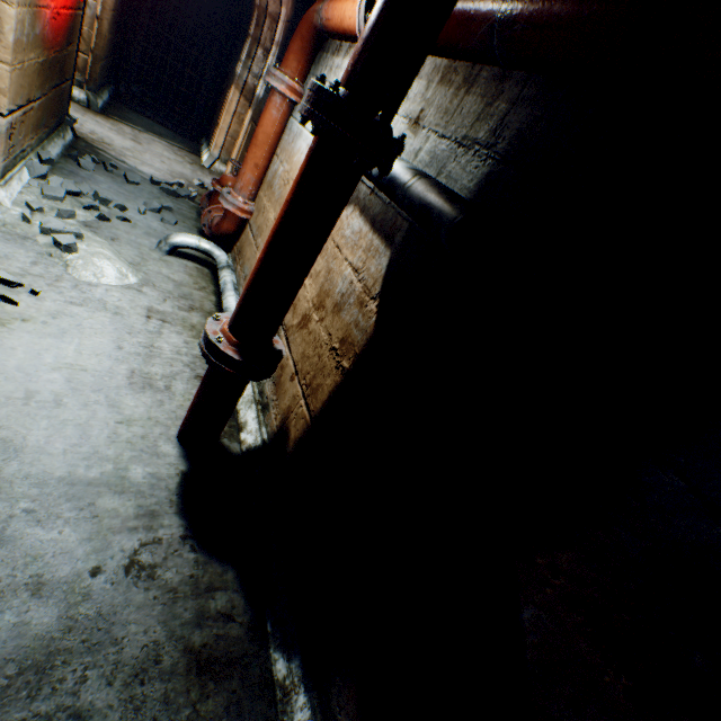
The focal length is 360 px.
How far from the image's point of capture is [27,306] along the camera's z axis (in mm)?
2139

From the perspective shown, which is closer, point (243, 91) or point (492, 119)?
point (492, 119)

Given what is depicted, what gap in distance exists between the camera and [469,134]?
1319 mm

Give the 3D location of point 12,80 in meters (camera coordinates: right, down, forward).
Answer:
(-2.29, -1.84, 2.37)

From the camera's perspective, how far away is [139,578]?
1.45 m

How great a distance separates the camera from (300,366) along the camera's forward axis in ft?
6.56

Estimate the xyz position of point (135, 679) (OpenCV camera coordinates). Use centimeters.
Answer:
(-77, 109, 123)

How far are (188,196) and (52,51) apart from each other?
1.81m

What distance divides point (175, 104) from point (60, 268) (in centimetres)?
894

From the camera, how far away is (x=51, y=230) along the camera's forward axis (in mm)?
2678

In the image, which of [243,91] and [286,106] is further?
[243,91]

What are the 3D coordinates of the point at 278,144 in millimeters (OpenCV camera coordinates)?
(-731, -1931, 3227)

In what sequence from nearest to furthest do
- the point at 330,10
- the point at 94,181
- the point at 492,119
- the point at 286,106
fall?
1. the point at 492,119
2. the point at 330,10
3. the point at 286,106
4. the point at 94,181

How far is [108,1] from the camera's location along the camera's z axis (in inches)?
192

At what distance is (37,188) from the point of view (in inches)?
117

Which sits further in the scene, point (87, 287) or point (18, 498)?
point (87, 287)

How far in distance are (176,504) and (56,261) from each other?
2.04 metres

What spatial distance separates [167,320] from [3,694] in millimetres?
2138

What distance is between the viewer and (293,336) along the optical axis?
215 centimetres

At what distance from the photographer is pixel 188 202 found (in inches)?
185

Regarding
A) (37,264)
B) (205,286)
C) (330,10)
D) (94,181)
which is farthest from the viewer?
(94,181)

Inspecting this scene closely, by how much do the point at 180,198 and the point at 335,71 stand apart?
303 centimetres

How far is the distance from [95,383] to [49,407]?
0.85 feet
